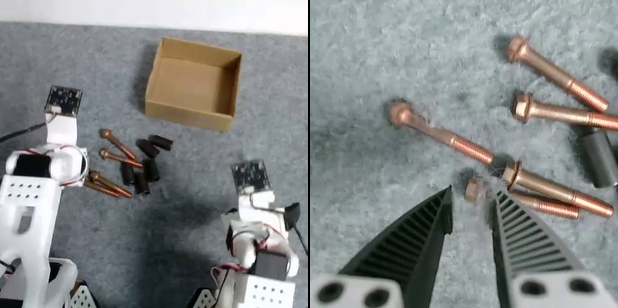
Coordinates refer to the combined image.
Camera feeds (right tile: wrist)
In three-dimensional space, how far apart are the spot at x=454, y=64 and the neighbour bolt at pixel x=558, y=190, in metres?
Roughly 0.108 metres in a straight line.
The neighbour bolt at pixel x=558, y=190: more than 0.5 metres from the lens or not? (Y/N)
N
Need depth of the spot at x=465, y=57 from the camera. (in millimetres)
Looks like 196 millimetres.
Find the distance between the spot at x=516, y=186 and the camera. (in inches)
The spot at x=516, y=186 sits about 7.5 inches away.
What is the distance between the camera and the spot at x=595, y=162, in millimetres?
Estimated at 178 millimetres.
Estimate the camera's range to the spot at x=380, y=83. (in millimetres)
It's roughly 200 millimetres from the lens.
